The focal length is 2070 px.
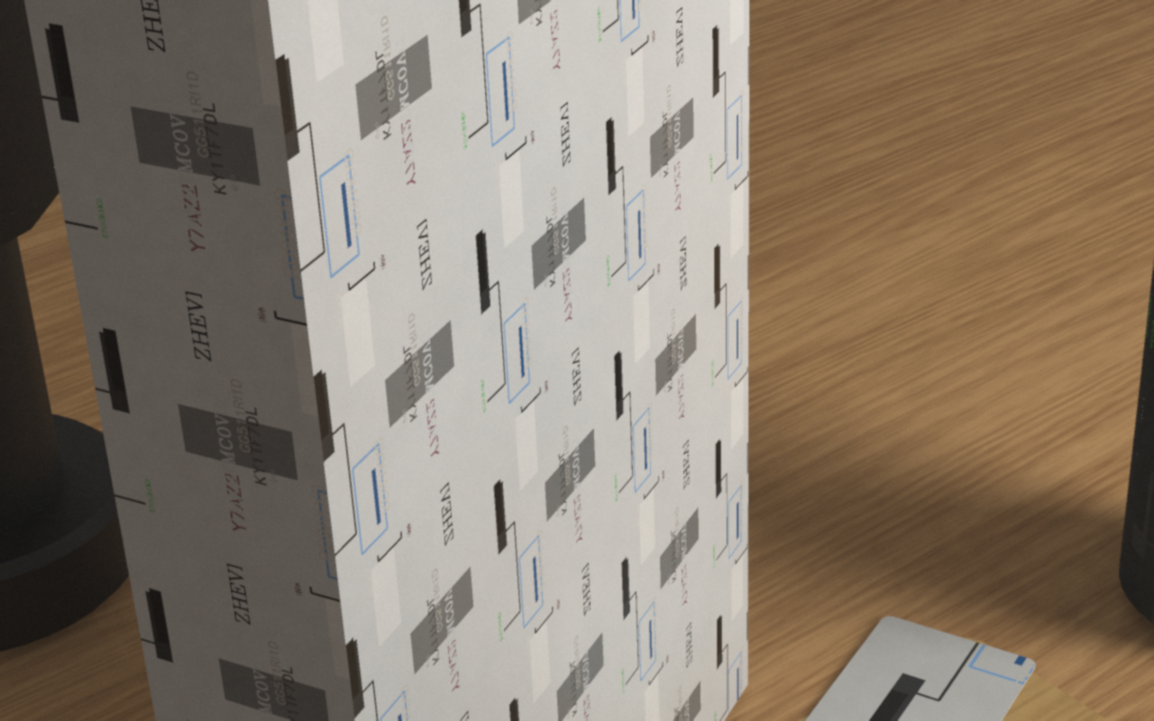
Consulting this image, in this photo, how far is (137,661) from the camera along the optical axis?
69.9 centimetres

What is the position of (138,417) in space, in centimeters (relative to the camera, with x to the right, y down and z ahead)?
(-8.8, 1.2, 41.7)

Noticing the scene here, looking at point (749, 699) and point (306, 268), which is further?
point (749, 699)

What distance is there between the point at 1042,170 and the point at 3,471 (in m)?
0.533

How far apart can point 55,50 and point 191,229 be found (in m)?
0.041

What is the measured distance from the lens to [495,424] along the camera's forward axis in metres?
0.465

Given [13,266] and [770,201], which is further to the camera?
[770,201]

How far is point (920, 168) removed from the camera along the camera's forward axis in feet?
3.315

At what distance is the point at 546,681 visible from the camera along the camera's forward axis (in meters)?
0.521

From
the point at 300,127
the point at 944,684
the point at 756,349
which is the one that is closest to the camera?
the point at 300,127

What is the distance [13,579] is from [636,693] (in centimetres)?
23.4

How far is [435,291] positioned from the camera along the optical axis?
0.427 meters

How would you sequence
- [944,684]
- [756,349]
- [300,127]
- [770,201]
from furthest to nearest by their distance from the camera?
[770,201]
[756,349]
[944,684]
[300,127]

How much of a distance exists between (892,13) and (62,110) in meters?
0.864

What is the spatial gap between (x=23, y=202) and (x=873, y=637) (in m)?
0.311

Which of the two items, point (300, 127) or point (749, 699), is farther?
point (749, 699)

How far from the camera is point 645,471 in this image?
0.554 m

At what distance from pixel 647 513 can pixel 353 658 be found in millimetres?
152

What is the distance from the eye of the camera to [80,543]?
0.706 meters

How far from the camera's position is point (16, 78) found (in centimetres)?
64.2

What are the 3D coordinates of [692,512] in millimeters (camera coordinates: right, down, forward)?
(33, 44, 594)

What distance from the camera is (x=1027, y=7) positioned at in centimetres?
119.1

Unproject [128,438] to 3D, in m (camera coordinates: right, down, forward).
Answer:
(-0.091, 0.016, 0.422)
